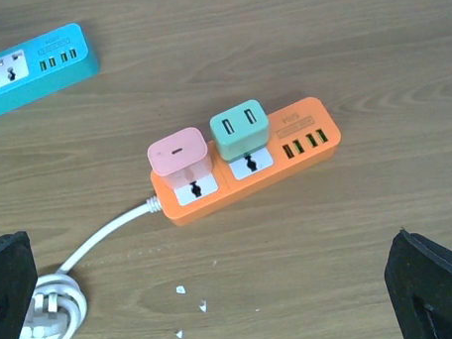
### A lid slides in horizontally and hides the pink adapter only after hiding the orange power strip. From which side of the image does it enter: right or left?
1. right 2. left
1

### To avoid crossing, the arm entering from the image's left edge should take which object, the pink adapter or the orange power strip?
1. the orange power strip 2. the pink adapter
2

